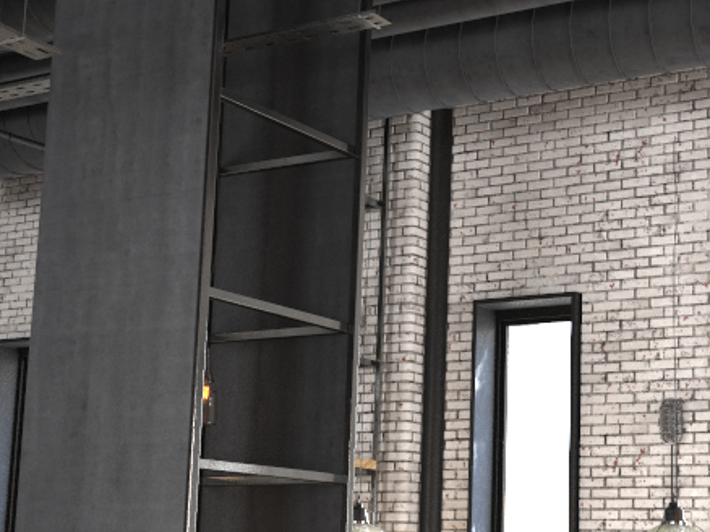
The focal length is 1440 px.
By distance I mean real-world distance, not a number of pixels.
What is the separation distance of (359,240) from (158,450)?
53.7 inches

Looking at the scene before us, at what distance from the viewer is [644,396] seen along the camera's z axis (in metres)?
9.16

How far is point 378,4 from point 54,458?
3.47 m

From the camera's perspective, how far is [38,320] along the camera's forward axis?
5701 millimetres

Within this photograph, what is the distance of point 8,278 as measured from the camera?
1286 cm

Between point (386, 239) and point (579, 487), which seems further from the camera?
point (386, 239)

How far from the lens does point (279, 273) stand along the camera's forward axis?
6.35 meters

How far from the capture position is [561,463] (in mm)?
9758

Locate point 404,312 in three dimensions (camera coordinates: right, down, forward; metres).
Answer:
(0.35, 0.32, 10.04)

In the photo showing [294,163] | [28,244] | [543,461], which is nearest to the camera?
[294,163]

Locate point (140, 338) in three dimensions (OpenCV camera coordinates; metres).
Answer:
(-0.78, 0.27, 5.38)

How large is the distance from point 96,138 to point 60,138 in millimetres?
193

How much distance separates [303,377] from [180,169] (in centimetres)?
119

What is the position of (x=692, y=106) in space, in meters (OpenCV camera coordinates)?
(2.23, -1.06, 9.38)

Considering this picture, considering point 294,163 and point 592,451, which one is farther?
point 592,451

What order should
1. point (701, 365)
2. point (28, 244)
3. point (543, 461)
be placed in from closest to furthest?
point (701, 365) → point (543, 461) → point (28, 244)

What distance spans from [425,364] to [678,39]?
3.27 metres

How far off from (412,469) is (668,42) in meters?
3.59

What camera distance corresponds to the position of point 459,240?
33.6ft

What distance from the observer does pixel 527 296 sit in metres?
9.74

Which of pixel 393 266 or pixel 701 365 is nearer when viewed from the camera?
pixel 701 365

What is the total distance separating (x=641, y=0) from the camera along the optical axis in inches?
307

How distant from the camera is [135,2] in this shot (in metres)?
5.72
